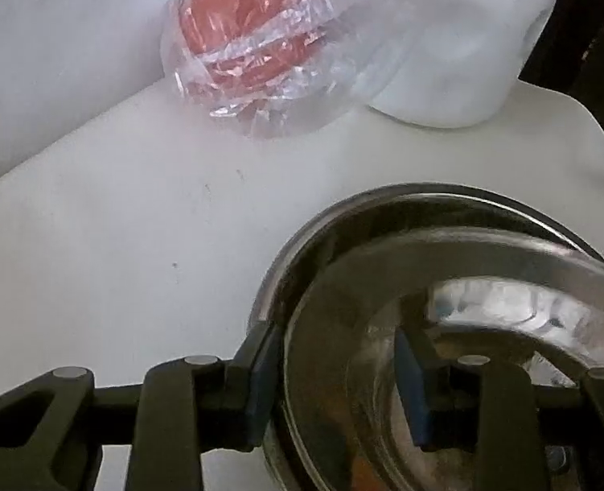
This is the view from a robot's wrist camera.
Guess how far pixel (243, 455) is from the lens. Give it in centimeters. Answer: Around 18.7 centimeters.
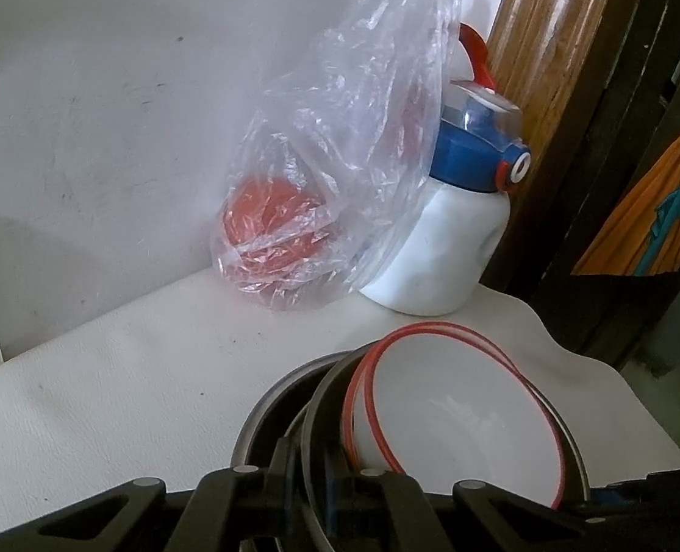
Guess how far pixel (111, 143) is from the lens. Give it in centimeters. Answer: Around 20.3 centimeters.
